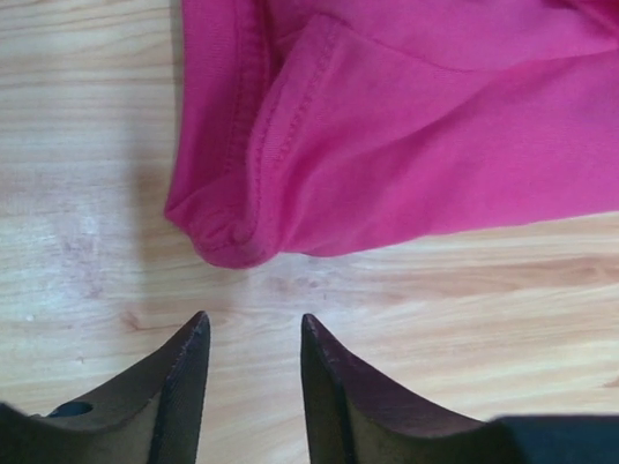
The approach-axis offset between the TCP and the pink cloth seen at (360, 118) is 46mm.
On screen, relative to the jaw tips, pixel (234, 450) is lower.
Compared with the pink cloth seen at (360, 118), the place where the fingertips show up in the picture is lower.
